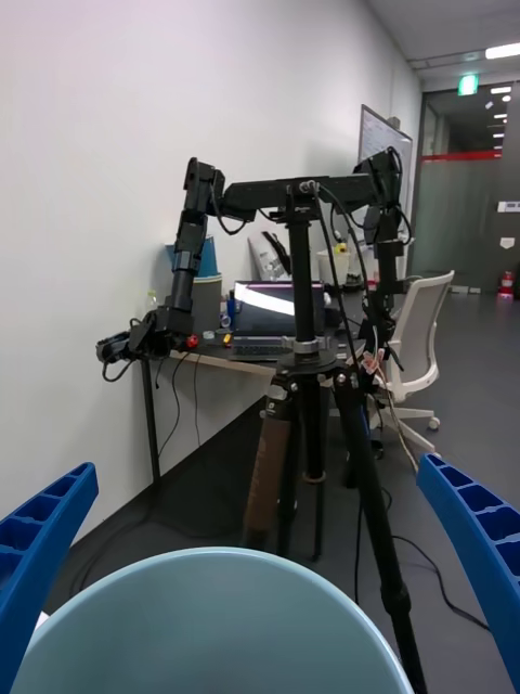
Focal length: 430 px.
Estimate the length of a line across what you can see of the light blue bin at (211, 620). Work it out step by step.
Real size: about 14.4 cm
Edges: (48, 620), (369, 620)
Size in the image = 369 - 48 = 321 px
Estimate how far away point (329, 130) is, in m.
3.064
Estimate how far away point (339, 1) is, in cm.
294.0
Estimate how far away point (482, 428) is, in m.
2.450
